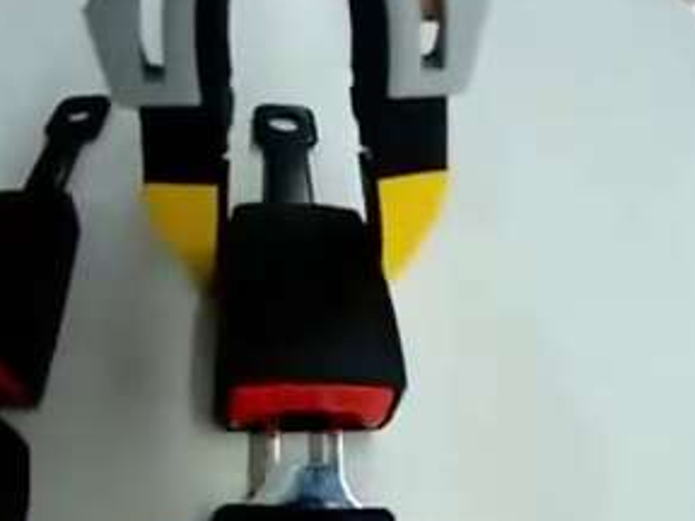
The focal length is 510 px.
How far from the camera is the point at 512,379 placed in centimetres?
17.3

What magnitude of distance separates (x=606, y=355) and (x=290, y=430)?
0.447 feet

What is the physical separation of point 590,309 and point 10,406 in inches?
8.69

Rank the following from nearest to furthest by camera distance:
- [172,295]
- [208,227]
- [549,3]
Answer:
1. [208,227]
2. [172,295]
3. [549,3]

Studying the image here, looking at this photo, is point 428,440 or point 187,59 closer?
point 187,59

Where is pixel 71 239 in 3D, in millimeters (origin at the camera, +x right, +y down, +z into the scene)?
(-92, -9, 154)

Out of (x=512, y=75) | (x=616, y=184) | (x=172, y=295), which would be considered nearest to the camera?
(x=172, y=295)

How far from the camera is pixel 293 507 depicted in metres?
0.112

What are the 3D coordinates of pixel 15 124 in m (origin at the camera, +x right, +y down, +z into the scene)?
(-0.158, -0.073, 0.206)

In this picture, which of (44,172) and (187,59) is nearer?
(187,59)

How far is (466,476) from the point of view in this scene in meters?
0.147

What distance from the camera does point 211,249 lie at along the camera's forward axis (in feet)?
0.483

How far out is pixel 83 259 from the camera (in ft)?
0.546

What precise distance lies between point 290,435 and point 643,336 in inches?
6.51

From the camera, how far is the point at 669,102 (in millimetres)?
391

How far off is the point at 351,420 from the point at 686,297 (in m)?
0.203

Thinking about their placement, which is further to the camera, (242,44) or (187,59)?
(242,44)

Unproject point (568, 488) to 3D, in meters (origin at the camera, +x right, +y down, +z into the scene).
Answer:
(0.078, 0.074, 0.151)

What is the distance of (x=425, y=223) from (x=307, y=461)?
0.250 feet

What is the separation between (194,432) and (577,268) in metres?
0.176

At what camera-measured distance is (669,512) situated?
0.498 feet

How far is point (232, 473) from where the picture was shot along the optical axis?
0.437 feet

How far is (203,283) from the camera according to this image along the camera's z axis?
17.0 cm
